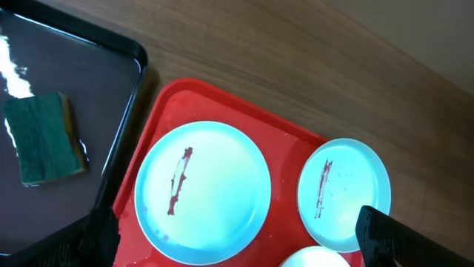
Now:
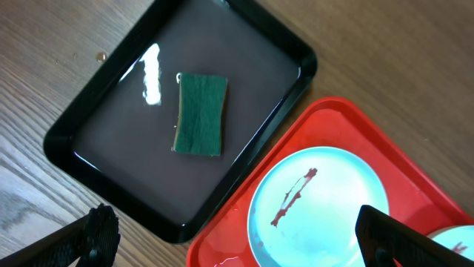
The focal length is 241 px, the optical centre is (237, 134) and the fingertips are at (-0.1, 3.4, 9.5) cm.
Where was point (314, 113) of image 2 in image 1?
[169, 98]
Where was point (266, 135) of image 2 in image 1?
[125, 132]
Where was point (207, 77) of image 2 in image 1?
[36, 97]
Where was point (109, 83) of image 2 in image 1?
out of view
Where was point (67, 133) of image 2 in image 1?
out of view
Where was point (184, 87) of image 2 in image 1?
[9, 115]
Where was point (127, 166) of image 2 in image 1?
out of view
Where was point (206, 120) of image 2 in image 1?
[52, 139]
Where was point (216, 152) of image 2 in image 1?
[75, 167]
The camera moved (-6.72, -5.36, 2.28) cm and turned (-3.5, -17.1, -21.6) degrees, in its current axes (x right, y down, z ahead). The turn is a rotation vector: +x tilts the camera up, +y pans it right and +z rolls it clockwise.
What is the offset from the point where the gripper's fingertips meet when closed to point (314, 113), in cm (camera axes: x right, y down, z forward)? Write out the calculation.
Same point in image 1: (169, 98)
Lens distortion: small
Without the rotation = (169, 98) rotated by (3.5, 17.1, 21.6) degrees = (261, 75)
Parallax in x = 261 - 314 = -53 px
Pixels from centre = 261 - 237 = 24 px
Depth = (focal length * move right - pixels from centre * move ahead) / parallax = (241 * (-6.72) - 24 * 2.28) / (-53) = (-1619.52 - 54.72) / (-53) = -1674.24 / (-53) = 31.6 cm
Right of the camera = (x - centre x) * depth / focal length = (314 - 237) * 31.6 / 241 = 10.1 cm
Down from the camera = (y - centre y) * depth / focal length = (113 - 134) * 31.6 / 241 = -2.8 cm
From the fingertips = (right, down, depth) - fingertips = (10.1, -2.8, 31.6) - (-0.1, 3.4, 9.5) = (10.2, -6.2, 22.1) cm
Is that point where the fingertips would close? no
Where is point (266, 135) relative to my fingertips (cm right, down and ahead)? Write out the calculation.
Same point in image 1: (125, 132)
Lens distortion: small
Without the rotation = (125, 132) rotated by (3.5, 17.1, 21.6) degrees = (212, 93)
Parallax in x = 212 - 266 = -54 px
Pixels from centre = 212 - 237 = -25 px
Depth = (focal length * move right - pixels from centre * move ahead) / parallax = (241 * (-6.72) - (-25) * 2.28) / (-54) = (-1619.52 - (-57)) / (-54) = -1562.52 / (-54) = 28.9 cm
Right of the camera = (x - centre x) * depth / focal length = (266 - 237) * 28.9 / 241 = 3.5 cm
Down from the camera = (y - centre y) * depth / focal length = (135 - 134) * 28.9 / 241 = 0.1 cm
From the fingertips = (right, down, depth) - fingertips = (3.5, 0.1, 28.9) - (-0.1, 3.4, 9.5) = (3.6, -3.3, 19.4) cm
Is that point where the fingertips would close? no
